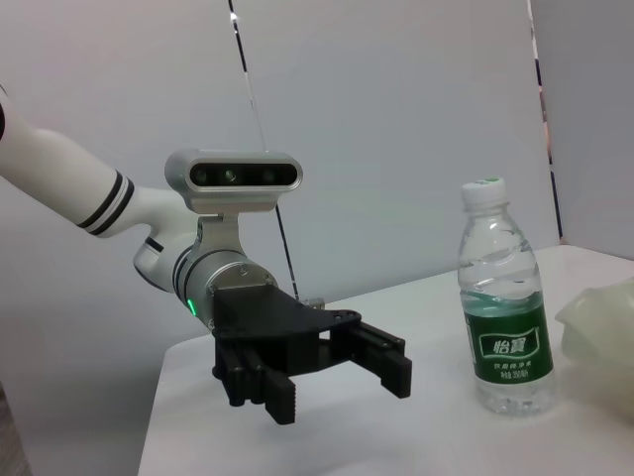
Is the bottle cap seen at [485, 193] closer to the image's left edge than to its right edge?
no

If the bottle cap seen at [485, 193] is the target, which direction of camera turn would correct the aim, right or left?
right

